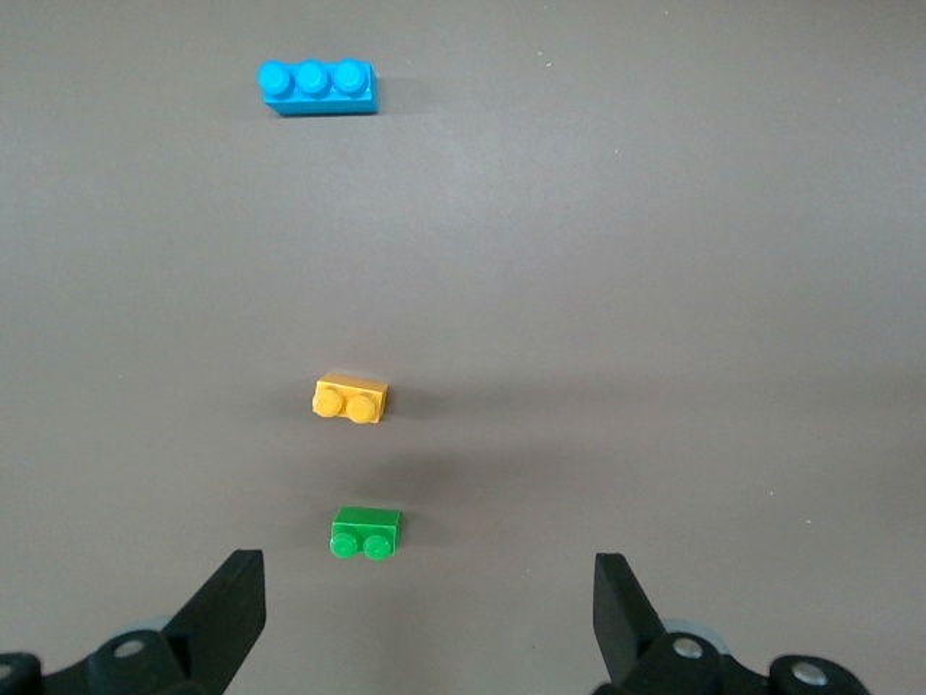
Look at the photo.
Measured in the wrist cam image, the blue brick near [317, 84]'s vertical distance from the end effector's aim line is 26.2 centimetres up.
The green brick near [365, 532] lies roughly 40.8 centimetres from the fingertips.
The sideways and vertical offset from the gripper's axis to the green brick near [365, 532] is 9.0 centimetres left and 14.5 centimetres down.
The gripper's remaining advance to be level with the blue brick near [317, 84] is 33.2 centimetres.
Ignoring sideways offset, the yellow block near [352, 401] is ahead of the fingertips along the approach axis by 34.8 centimetres.
